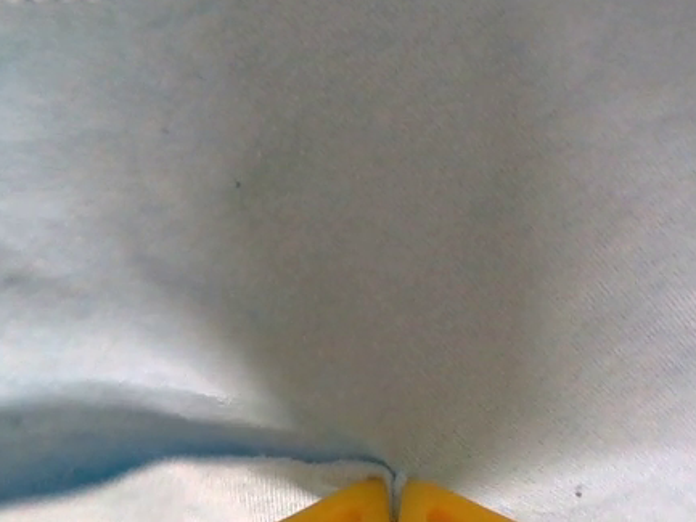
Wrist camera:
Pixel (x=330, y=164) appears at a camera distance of 8.9 centimeters.
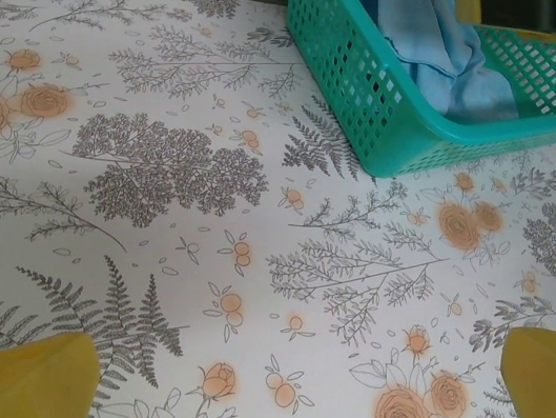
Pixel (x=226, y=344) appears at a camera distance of 23.8 centimeters.
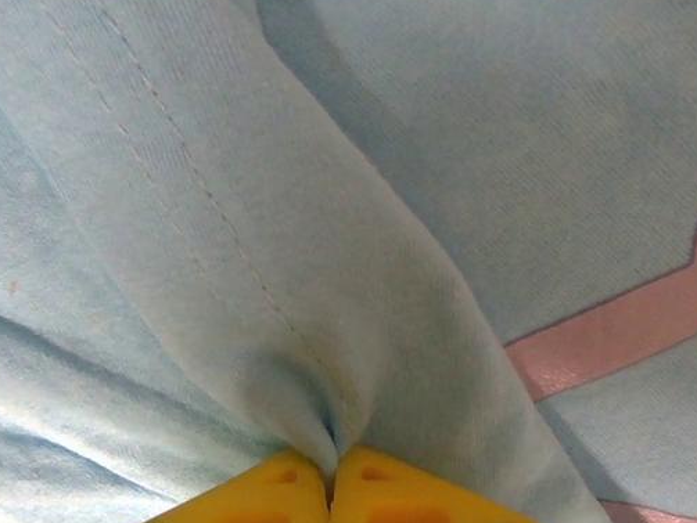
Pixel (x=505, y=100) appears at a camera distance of 7.8 centimeters.
